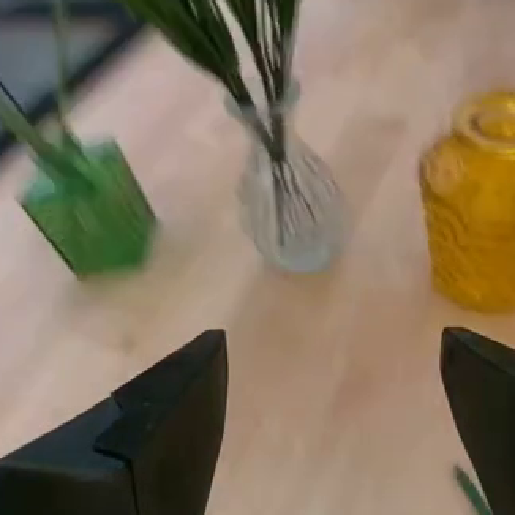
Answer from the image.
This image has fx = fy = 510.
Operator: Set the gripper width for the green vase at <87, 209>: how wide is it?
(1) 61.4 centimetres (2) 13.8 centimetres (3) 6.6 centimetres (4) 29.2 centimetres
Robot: 3
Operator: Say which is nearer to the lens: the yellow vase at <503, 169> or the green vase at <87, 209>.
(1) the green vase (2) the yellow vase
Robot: 2
